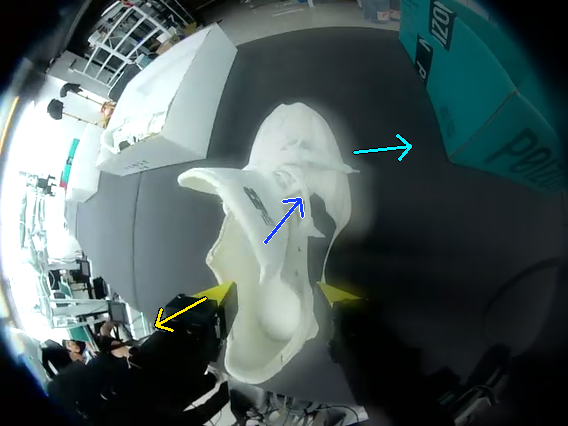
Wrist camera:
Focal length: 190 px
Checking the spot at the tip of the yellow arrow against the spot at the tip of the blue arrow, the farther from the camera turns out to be the spot at the tip of the yellow arrow.
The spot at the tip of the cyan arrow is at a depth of 18.0 centimetres.
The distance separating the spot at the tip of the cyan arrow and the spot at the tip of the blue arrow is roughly 17.3 centimetres.
